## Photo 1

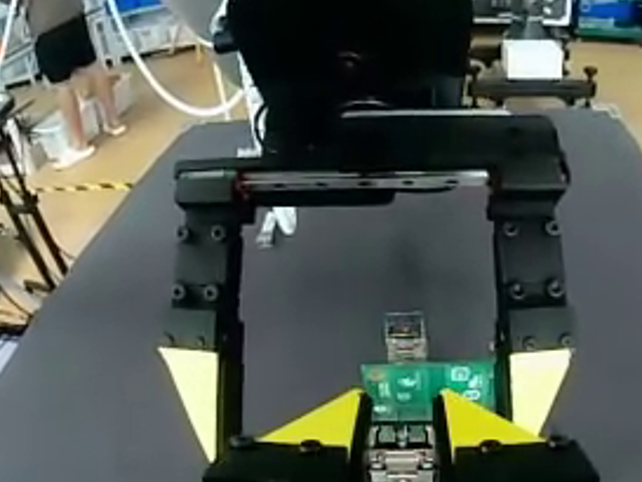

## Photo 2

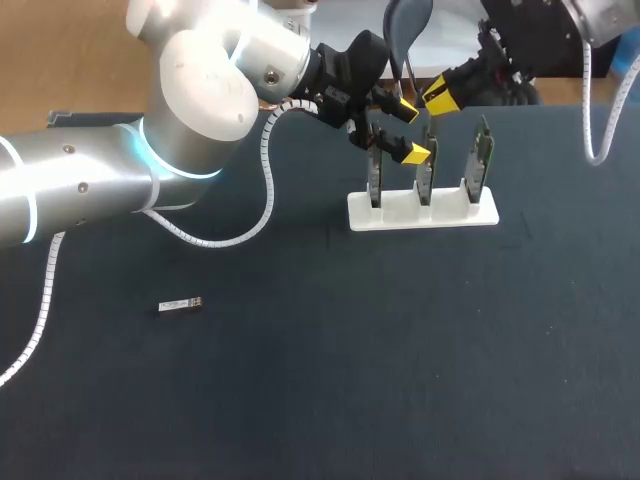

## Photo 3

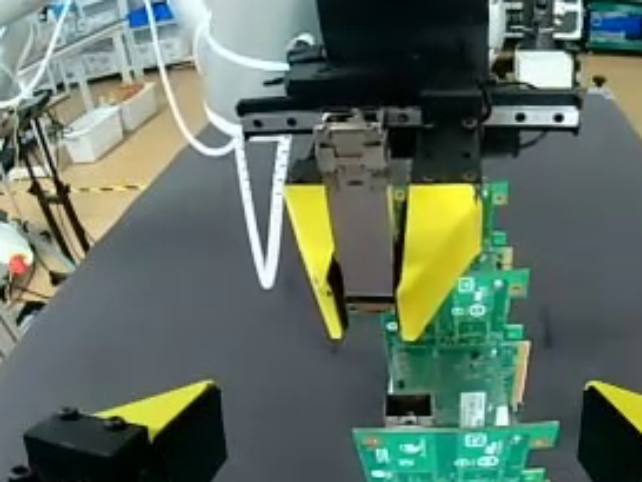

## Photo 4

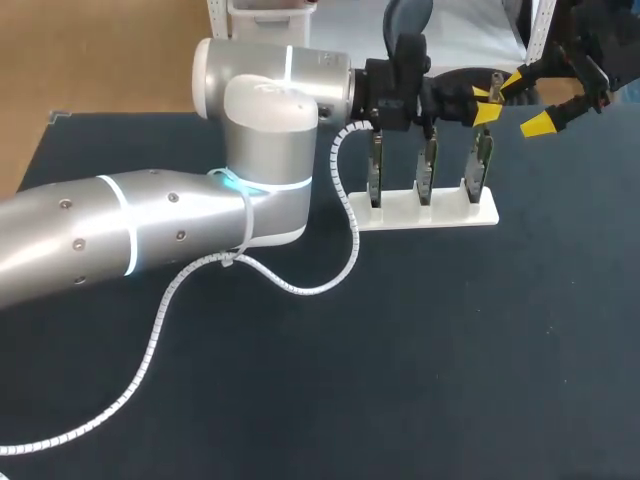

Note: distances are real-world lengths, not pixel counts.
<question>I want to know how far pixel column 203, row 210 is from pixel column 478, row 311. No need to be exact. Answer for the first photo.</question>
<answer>About 284 millimetres, straight-line.</answer>
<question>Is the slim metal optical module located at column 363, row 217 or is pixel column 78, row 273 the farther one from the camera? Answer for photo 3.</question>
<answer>Pixel column 78, row 273 is further.</answer>
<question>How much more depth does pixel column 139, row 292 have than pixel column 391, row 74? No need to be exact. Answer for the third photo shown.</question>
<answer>Depth difference is 298 millimetres.</answer>
